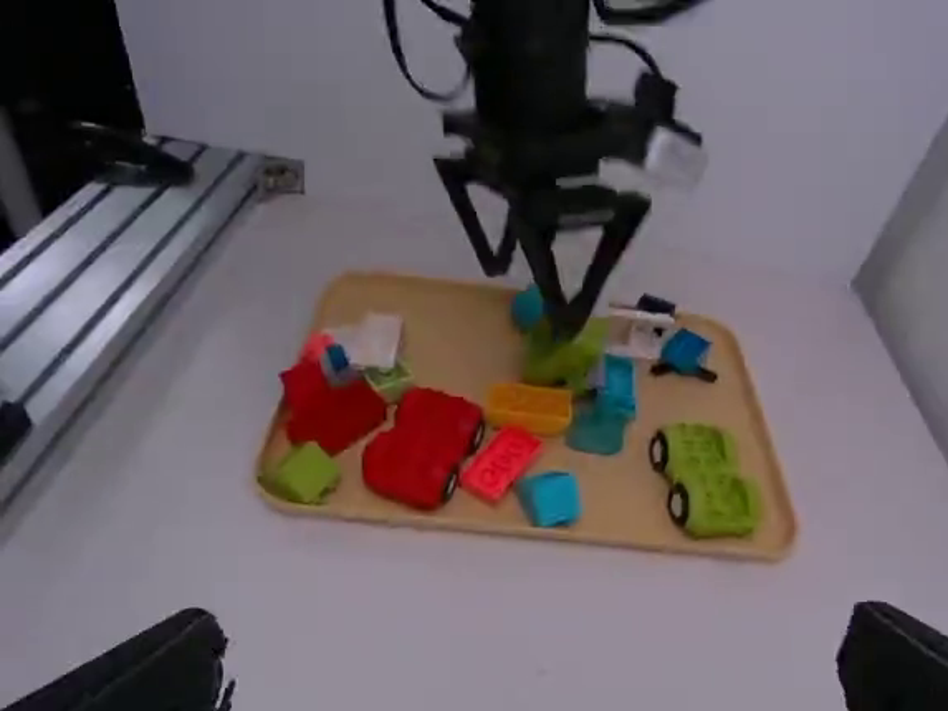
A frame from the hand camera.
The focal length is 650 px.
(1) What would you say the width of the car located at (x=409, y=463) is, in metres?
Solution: 0.056 m.
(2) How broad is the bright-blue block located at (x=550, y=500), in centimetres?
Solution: 3.9 cm.
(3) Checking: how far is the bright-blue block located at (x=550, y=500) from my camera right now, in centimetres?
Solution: 42.9 cm.
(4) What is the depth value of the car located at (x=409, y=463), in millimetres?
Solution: 428 mm.
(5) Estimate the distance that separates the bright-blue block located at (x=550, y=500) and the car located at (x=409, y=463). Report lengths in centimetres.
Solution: 9.6 cm.
